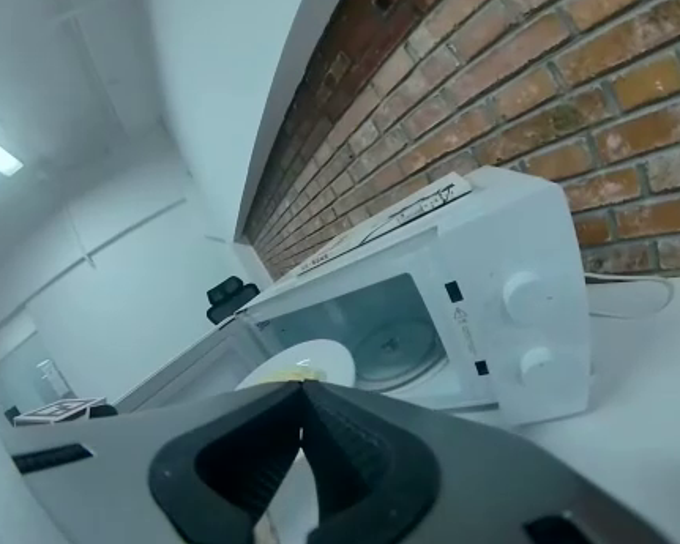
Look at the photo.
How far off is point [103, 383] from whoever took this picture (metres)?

1.662 metres

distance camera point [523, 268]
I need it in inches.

6.3 inches

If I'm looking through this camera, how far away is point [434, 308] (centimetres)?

24.1 centimetres

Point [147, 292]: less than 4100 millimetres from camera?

yes

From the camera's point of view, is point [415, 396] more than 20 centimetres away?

yes

